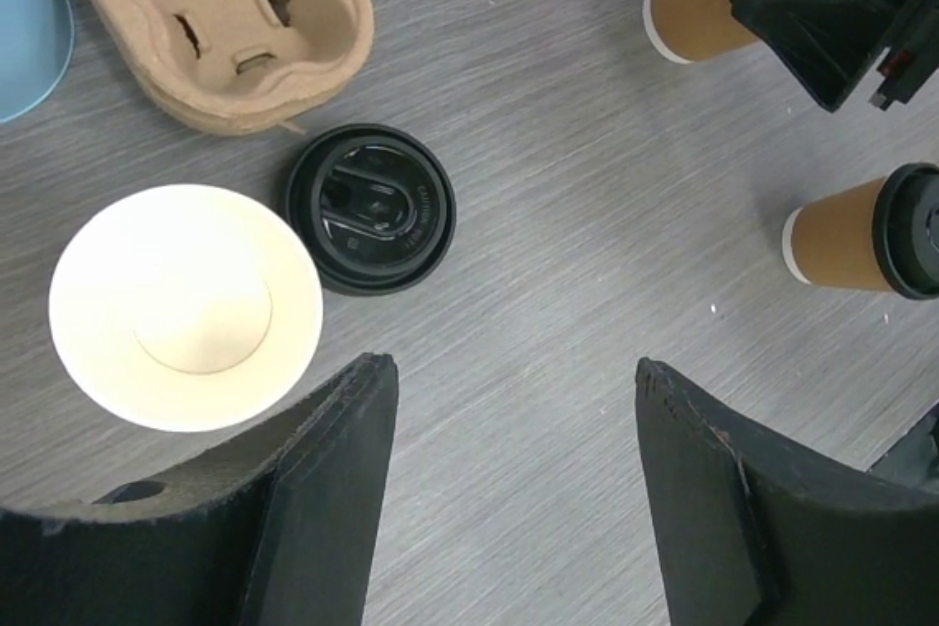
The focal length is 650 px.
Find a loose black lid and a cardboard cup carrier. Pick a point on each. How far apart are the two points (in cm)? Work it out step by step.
Loose black lid: pixel (369, 208), depth: about 32.3 cm
Cardboard cup carrier: pixel (223, 7), depth: about 31.0 cm
Difference across the image: about 11.8 cm
Depth difference = 32.3 - 31.0 = 1.3 cm
Total distance = sqrt(difference across the image^2 + depth difference^2) = sqrt(11.8^2 + 1.3^2) = 11.9 cm
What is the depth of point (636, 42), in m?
0.443
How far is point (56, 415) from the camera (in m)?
0.296
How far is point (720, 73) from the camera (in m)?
0.474
